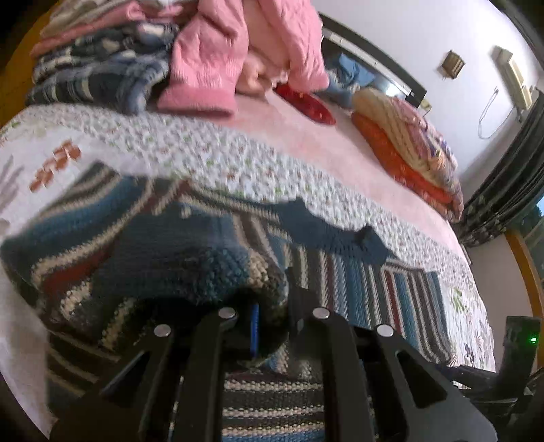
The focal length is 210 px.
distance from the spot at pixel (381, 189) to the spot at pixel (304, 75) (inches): 14.0
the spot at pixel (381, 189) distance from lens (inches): 19.4
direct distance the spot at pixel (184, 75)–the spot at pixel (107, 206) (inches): 10.5
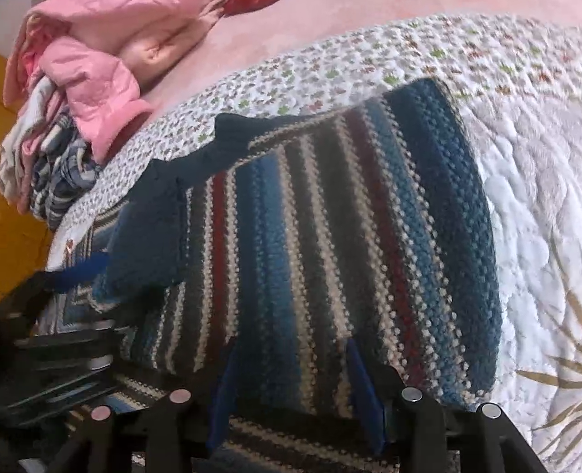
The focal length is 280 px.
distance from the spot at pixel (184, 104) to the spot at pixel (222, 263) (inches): 12.1
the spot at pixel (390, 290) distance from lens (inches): 4.4
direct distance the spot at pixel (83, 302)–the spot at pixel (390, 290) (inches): 14.9
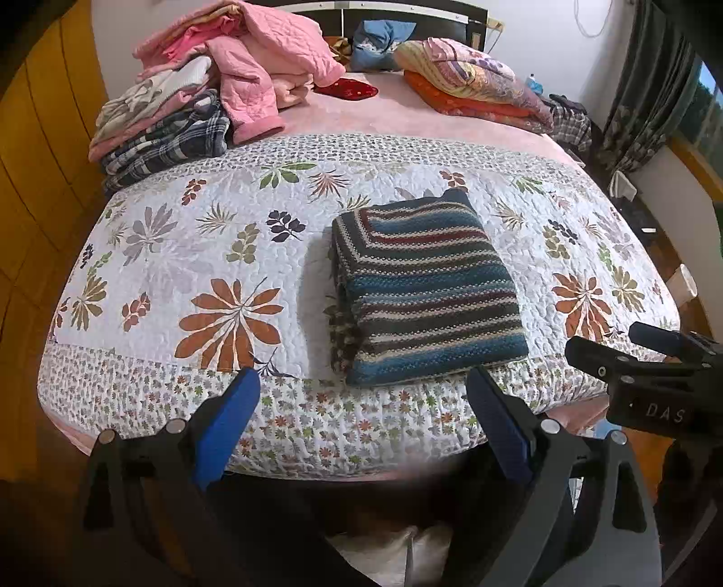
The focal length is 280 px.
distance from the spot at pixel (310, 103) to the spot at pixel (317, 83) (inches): 4.7
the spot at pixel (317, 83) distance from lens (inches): 27.4
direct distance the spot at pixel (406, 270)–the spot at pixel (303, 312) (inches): 5.7
